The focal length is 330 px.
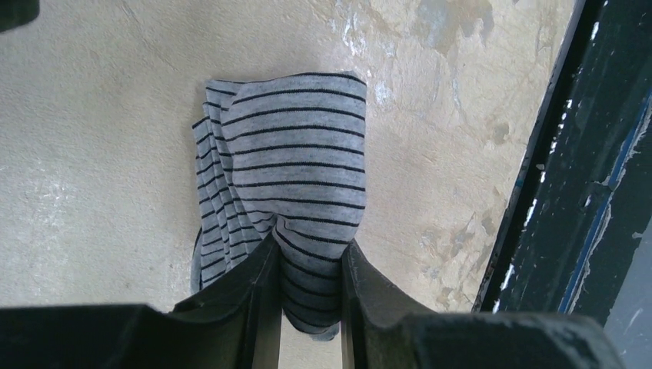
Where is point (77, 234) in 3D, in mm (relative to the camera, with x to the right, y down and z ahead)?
(-108, 21, 140)

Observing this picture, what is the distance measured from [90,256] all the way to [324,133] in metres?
0.119

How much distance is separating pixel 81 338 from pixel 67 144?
0.439 feet

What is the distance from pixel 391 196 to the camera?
183mm

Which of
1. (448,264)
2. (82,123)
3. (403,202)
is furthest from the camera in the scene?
(448,264)

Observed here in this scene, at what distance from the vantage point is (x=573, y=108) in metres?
0.204

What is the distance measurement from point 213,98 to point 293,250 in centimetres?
7.5

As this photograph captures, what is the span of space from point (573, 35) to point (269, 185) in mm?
204

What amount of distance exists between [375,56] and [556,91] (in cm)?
12.3

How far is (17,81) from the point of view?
0.123 meters

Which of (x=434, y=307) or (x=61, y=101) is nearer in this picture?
(x=61, y=101)

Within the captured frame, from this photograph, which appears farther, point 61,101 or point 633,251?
point 633,251

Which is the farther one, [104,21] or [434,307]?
[434,307]

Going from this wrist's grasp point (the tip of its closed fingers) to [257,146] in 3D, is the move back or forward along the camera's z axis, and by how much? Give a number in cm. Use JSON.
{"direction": "back", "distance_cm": 3.0}

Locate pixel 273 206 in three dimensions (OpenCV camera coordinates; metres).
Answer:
(-0.021, 0.007, 0.121)

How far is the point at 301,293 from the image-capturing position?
4.68 inches

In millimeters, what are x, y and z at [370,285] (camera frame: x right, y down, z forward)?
(11, 26, 87)

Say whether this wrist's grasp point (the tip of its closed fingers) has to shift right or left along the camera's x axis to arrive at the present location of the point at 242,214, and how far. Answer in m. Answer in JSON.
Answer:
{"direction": "left", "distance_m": 0.029}

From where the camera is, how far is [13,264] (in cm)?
13.6

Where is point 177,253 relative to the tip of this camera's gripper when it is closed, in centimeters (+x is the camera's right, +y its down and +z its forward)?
(-6.4, 0.7, 0.7)

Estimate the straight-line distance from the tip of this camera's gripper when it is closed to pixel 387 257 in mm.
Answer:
62

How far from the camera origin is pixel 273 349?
10.4 cm

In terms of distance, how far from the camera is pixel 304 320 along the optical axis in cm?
12.2

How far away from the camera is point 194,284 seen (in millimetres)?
158

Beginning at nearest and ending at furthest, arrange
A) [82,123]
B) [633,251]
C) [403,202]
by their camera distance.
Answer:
1. [82,123]
2. [403,202]
3. [633,251]

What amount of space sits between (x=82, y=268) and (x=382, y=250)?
146 mm

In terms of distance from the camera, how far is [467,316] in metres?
0.033
